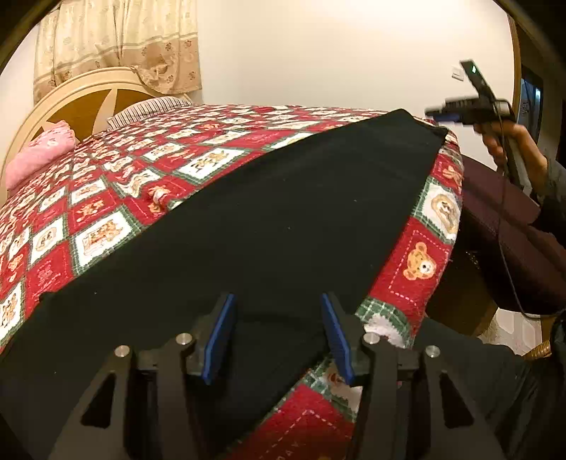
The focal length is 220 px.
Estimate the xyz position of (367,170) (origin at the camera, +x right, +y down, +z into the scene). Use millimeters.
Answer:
(87, -68, 187)

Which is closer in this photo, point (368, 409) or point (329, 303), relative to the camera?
point (368, 409)

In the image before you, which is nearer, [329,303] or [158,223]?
[329,303]

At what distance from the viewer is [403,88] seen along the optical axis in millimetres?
790

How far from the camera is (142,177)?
10.45 inches

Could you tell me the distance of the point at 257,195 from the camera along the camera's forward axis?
0.537 feet

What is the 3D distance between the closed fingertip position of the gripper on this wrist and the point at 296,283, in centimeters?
2.1

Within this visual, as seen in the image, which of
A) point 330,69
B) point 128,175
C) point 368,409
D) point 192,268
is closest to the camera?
point 368,409

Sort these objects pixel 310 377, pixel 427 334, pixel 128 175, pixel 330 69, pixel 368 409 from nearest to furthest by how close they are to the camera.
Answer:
pixel 368 409 → pixel 310 377 → pixel 427 334 → pixel 128 175 → pixel 330 69

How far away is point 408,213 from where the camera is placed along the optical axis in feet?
0.517

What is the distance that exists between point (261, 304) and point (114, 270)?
4.06 inches

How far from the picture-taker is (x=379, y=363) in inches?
2.36

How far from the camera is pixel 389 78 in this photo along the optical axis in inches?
31.89

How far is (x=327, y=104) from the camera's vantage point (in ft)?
3.898

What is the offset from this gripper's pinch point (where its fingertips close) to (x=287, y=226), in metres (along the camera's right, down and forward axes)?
(0.008, -0.044, 0.013)

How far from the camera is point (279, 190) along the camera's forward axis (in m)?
0.168

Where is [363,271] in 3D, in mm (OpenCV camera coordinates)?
(53, 18, 124)

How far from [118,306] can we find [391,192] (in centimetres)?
22.3

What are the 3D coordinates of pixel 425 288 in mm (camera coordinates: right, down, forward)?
(101, 32, 120)

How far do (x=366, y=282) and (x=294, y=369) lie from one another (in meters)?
0.066

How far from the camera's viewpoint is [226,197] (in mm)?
163

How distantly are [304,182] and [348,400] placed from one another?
160 millimetres

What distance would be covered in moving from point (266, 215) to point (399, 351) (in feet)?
0.384

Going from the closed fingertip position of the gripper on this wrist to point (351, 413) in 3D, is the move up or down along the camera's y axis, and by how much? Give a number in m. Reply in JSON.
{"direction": "down", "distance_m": 0.054}

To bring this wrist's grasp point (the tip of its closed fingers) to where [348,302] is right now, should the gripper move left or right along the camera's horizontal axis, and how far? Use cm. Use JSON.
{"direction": "right", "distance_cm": 4.0}

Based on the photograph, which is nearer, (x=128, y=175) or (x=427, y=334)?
(x=427, y=334)

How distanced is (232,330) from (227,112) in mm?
773
